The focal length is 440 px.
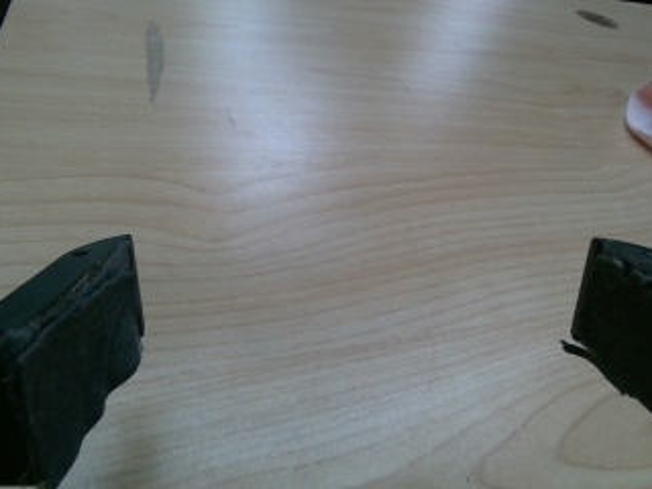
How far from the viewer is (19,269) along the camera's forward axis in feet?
0.42

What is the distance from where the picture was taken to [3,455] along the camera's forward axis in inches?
2.23

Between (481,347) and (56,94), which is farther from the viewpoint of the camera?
(56,94)

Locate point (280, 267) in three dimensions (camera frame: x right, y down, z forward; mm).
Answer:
(-16, 8, 152)

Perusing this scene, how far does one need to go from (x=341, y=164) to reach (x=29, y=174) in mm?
123

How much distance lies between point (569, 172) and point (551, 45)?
0.21m

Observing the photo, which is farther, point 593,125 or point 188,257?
point 593,125

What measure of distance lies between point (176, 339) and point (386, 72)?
0.22m

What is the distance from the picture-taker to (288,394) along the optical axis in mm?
122

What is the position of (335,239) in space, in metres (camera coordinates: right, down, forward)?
(0.003, -0.002, 0.167)

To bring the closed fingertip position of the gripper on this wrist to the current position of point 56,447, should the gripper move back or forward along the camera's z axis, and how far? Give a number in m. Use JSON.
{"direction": "back", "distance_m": 0.052}

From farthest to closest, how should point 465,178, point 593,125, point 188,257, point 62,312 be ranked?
1. point 593,125
2. point 465,178
3. point 188,257
4. point 62,312

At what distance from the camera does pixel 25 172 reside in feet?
0.51

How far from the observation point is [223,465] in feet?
0.35

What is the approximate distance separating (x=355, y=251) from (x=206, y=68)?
0.14 metres

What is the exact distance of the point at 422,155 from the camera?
0.22 meters

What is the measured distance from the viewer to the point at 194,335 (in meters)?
0.13

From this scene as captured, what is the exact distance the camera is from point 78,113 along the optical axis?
18.5 centimetres

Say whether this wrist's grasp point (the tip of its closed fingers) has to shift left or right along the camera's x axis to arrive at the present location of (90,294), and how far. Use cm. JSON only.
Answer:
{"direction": "left", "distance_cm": 4.4}

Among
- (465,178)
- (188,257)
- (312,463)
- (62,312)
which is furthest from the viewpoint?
(465,178)

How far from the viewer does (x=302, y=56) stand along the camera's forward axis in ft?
0.89

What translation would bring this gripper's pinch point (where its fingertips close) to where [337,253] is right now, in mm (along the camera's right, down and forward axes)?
(-2, -4, 49)

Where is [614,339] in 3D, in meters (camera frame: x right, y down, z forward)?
(0.052, 0.017, 0.081)

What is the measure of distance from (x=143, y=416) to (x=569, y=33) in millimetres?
497

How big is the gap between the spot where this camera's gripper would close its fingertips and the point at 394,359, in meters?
0.04

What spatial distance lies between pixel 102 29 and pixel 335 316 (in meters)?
0.21

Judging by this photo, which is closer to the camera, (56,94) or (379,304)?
(379,304)
